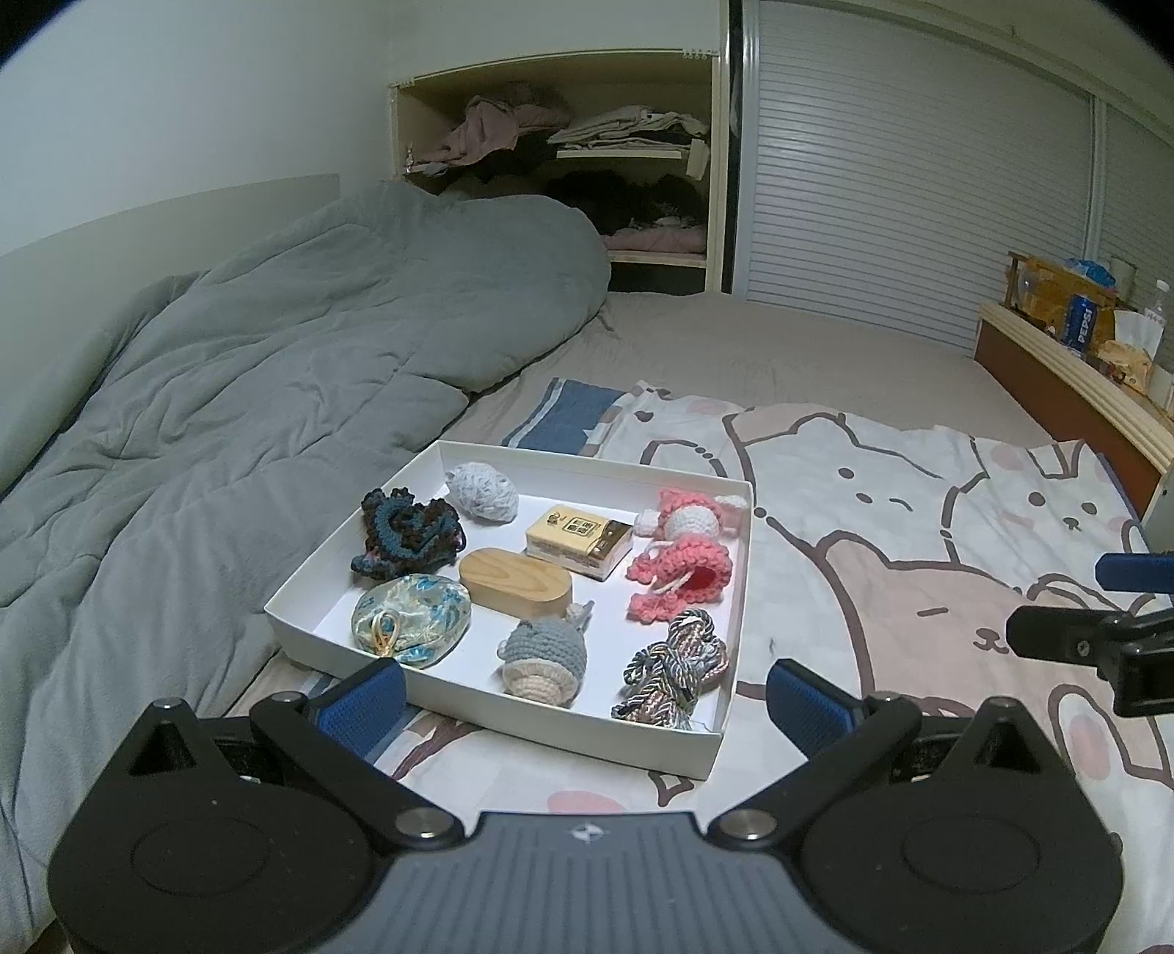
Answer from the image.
Q1. What's the distance from my viewpoint to the white shallow box at column 682, row 749?
A1. 273 millimetres

Q2. Which object lies further away from the lens, the wooden oval case at column 515, row 588 or the white knitted ball at column 482, row 492?
A2. the white knitted ball

Q3. Which of the grey crochet mushroom at column 543, row 654 and the yellow card box at column 580, row 540 is at the greater distance from the camera?
A3. the yellow card box

Q4. The dark scrunchie at column 407, row 533 vs the grey duvet at column 257, row 382, which is nearer the lens?
A4. the dark scrunchie

Q5. I'm curious how wide the white knitted ball at column 482, row 492 is.
A5. 45 millimetres

Q6. Please work out how wide the wooden oval case at column 515, row 588 is.
A6. 48 millimetres

